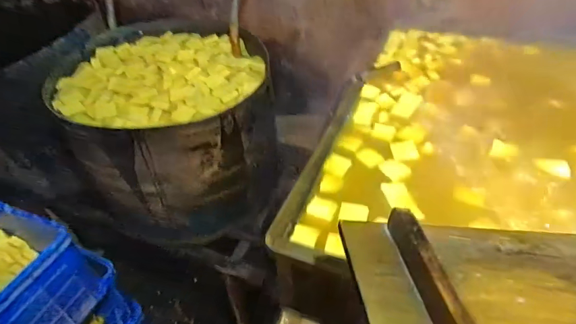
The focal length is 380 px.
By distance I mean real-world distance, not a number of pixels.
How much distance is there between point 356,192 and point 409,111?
0.322m

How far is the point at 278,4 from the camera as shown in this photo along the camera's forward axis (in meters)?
1.555

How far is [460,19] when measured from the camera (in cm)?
135.2

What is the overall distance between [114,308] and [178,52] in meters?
0.801

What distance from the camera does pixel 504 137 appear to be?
89.5 cm

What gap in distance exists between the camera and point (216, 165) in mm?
941

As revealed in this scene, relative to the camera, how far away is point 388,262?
0.439 m

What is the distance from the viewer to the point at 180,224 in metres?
1.057

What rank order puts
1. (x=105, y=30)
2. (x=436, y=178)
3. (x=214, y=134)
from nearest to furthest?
(x=436, y=178) → (x=214, y=134) → (x=105, y=30)

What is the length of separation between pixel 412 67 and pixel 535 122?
362 mm

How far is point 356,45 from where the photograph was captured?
153.3cm

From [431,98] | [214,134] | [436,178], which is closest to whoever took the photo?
[436,178]

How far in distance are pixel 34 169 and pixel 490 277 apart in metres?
1.339

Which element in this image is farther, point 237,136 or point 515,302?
point 237,136

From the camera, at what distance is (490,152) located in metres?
0.869

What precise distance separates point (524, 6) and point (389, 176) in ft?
2.814

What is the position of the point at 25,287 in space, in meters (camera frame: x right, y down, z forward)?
(-0.556, 0.267, 0.818)

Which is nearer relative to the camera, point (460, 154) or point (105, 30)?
point (460, 154)

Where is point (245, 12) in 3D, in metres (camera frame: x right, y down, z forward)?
(-0.174, -0.609, 1.568)

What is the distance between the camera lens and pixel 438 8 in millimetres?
1360

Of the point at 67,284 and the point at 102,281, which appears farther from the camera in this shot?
the point at 102,281

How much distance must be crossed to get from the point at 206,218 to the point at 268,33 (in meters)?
0.886

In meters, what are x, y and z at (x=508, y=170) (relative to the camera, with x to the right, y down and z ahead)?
(0.463, 0.018, 0.807)
